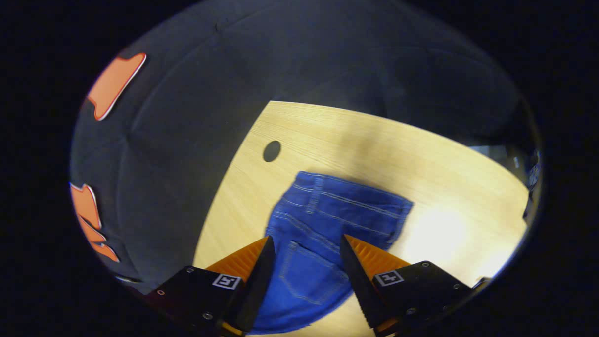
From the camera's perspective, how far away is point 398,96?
1.402ft

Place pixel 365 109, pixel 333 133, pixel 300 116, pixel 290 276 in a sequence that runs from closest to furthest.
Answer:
pixel 290 276
pixel 333 133
pixel 300 116
pixel 365 109

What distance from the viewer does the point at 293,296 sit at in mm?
187

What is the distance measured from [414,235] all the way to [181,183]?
50.6 centimetres

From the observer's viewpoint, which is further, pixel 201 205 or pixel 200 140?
pixel 201 205

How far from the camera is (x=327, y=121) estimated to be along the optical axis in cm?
31.2

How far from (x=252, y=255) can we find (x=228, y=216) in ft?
1.12

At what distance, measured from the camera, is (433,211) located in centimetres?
14.7

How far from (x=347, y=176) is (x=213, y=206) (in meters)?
0.42

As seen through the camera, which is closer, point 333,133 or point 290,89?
point 333,133

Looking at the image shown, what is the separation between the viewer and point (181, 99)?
0.25m

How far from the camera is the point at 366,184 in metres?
0.22

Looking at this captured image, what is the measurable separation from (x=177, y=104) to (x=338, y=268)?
445mm

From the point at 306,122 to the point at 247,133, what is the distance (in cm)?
19.6

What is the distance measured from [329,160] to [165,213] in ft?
1.53

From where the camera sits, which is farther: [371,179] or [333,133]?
[333,133]

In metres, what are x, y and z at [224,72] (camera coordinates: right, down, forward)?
(-0.170, -0.263, 0.289)

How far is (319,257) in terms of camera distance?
0.647 feet

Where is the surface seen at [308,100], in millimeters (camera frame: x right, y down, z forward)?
(32, -257, 500)

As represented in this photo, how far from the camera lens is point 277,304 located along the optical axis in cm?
19.4

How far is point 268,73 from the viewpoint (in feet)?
1.27

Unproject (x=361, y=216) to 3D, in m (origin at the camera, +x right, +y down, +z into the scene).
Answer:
(0.083, 0.070, 0.194)

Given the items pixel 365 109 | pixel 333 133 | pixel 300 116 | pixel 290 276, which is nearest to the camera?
pixel 290 276
